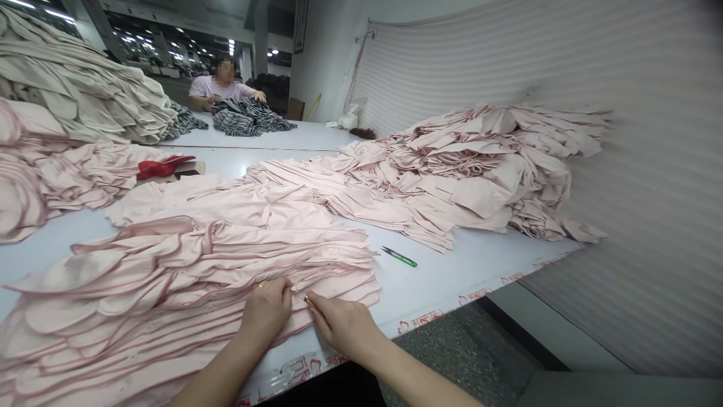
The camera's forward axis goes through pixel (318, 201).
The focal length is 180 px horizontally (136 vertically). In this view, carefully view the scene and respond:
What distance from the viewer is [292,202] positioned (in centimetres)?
59.2

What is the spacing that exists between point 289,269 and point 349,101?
2535 millimetres

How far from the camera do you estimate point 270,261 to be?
0.39m

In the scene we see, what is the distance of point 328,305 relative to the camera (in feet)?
0.92

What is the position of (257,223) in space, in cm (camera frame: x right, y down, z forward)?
(-16.2, 7.7, 47.1)

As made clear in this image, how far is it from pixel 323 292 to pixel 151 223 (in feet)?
1.31

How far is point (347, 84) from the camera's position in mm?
2144

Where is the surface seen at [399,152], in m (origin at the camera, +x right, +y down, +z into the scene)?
(0.405, -0.321, 0.883)

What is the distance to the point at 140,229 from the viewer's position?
35.7 cm

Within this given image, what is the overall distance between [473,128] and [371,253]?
0.73m

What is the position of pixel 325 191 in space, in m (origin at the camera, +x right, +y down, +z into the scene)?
(0.025, -0.047, 0.622)

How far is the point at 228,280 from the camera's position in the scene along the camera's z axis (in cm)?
35.5

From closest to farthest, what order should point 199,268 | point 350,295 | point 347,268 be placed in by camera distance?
point 199,268 → point 350,295 → point 347,268

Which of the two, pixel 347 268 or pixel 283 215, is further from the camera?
pixel 283 215

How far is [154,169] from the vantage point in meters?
0.66

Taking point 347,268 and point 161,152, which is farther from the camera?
point 161,152

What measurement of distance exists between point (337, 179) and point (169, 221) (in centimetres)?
52.8

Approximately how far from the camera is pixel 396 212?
0.68m

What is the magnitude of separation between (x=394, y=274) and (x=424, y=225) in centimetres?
28.7

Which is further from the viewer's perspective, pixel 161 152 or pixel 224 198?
pixel 161 152

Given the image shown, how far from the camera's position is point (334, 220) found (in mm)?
587

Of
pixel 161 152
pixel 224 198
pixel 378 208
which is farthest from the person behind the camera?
pixel 161 152

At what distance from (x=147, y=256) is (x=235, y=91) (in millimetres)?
2159
